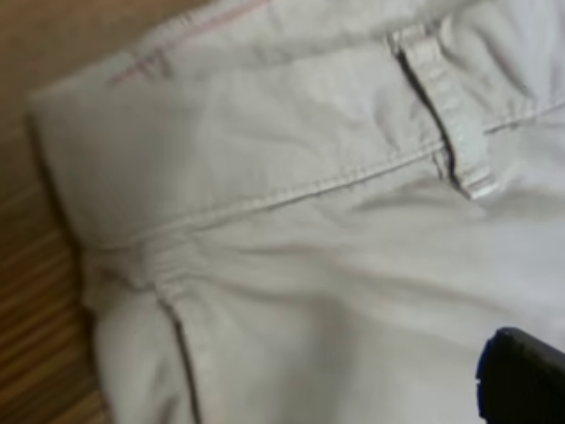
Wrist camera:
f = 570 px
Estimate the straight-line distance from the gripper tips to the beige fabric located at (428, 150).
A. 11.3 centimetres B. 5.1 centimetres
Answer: A
